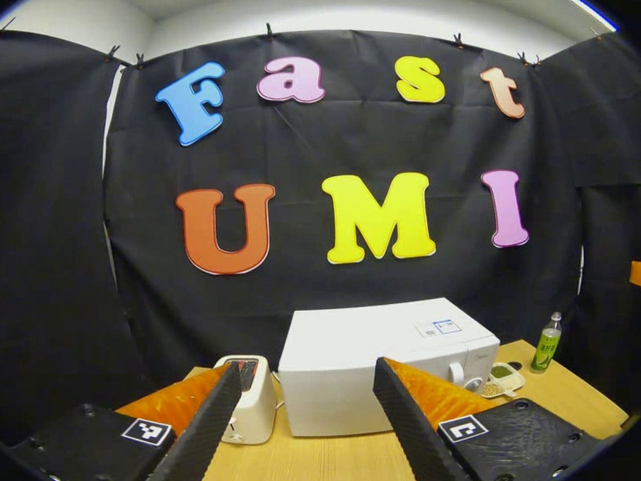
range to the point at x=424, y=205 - 80.4 centimeters
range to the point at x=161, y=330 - 74.4 centimeters
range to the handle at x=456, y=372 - 36.0 centimeters
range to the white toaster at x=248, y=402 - 38.5 centimeters
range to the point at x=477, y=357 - 37.0 centimeters
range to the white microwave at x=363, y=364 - 36.9 centimeters
